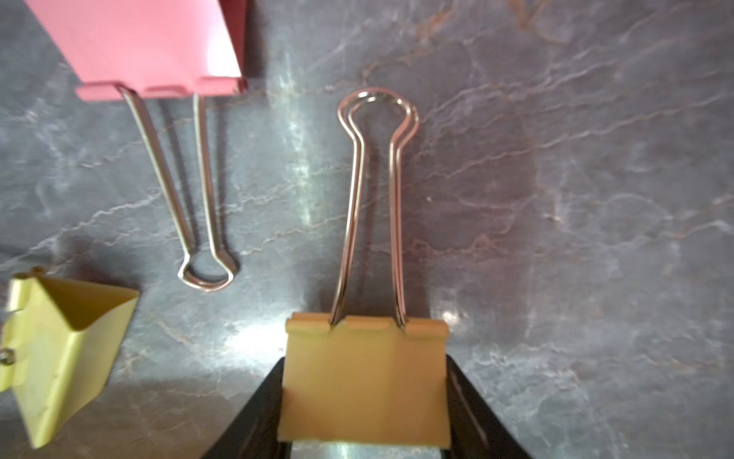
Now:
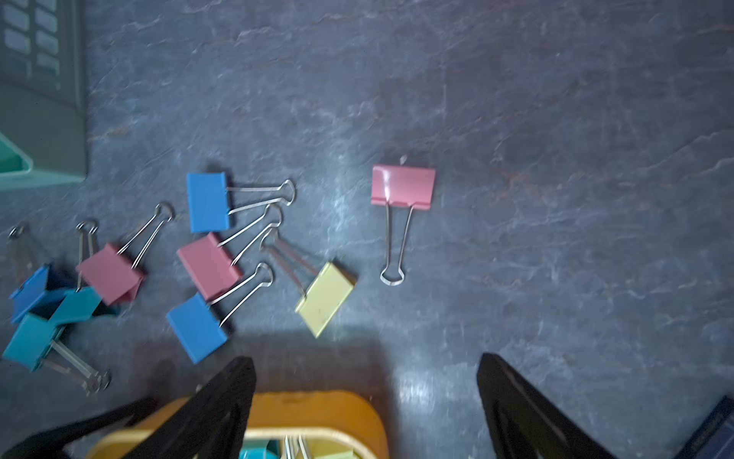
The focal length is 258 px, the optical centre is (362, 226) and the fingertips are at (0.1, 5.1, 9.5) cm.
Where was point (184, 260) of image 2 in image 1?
out of view
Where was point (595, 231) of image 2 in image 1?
[659, 92]
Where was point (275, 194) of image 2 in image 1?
out of view
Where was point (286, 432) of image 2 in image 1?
out of view
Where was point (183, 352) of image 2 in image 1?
out of view
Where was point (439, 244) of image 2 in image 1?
[301, 183]
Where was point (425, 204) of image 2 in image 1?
[223, 80]
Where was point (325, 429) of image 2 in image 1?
out of view
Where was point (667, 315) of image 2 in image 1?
out of view
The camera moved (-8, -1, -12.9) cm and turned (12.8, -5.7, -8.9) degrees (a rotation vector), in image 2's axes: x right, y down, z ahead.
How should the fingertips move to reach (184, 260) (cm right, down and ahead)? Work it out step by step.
Match in image 1: out of view, so can't triangulate
Depth by eye ≈ 23.6 cm
Right of the camera ≈ -16.3 cm
Down from the camera ≈ 2.9 cm
From the fingertips = (right, down, depth) - fingertips = (-16.3, 2.9, 23.6) - (0.1, 5.1, 9.5) = (-16.4, -2.2, 14.1) cm
Between the fingers? no
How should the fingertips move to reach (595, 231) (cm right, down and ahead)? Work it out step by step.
Match in image 1: (659, 92)
Lens distortion: small
With the camera's turn undone = (659, 92) rotated by (-12.8, 5.7, 8.9) degrees = (715, 196)
Shift in x = 715 - 595 = 120 px
Pixels from centre = 715 - 362 = 353 px
Depth = (focal length · move right - pixels from centre · move ahead) / shift = (258 · (-8) - 353 · (-12.9)) / 120 = (-2064 - (-4553.7)) / 120 = 2489.7 / 120 = 20.7 cm
Right of the camera = (x - centre x) · depth / focal length = (595 - 362) · 20.7 / 258 = 18.7 cm
Down from the camera = (y - centre y) · depth / focal length = (231 - 226) · 20.7 / 258 = 0.4 cm
From the fingertips = (right, down, depth) - fingertips = (18.7, 0.4, 20.7) - (0.1, 5.1, 9.5) = (18.6, -4.7, 11.2) cm
Between the fingers? no
